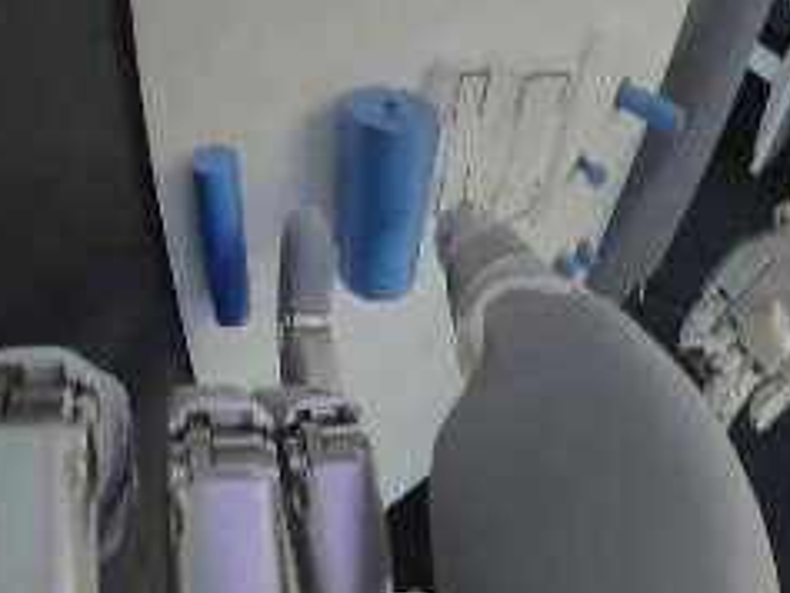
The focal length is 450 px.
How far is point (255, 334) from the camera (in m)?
0.177
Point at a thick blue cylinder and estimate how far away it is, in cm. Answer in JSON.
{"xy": [385, 191], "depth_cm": 14.1}
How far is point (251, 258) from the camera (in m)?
0.157
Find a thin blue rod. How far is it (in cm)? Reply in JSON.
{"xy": [225, 231], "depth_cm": 12.3}
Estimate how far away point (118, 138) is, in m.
0.108
